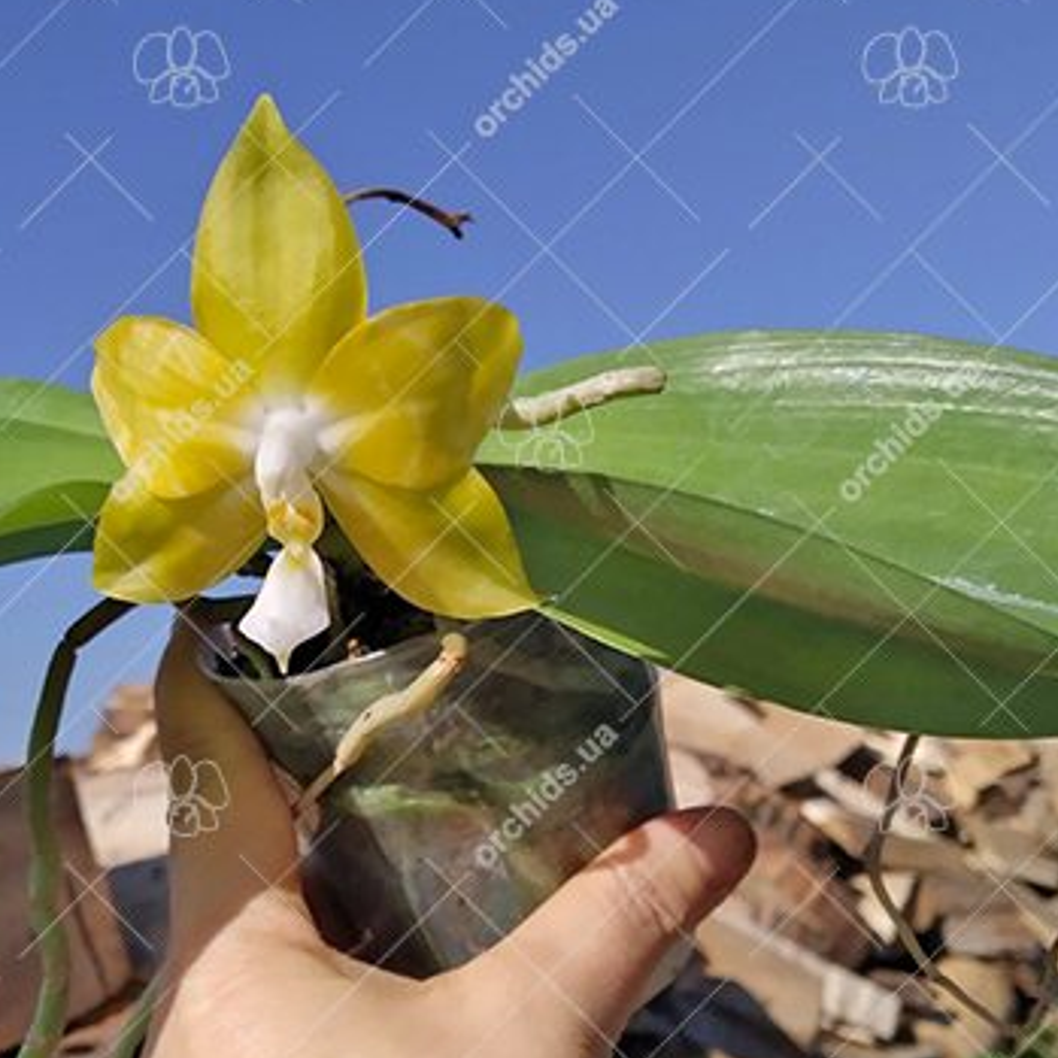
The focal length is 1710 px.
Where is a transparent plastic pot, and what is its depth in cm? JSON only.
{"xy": [462, 783], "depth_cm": 28.2}
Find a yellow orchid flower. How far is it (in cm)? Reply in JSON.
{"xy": [304, 419], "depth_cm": 25.3}
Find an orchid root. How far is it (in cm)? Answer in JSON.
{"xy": [53, 1026], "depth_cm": 28.4}
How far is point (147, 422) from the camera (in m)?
0.249
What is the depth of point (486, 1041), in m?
0.266
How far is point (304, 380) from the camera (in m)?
0.253
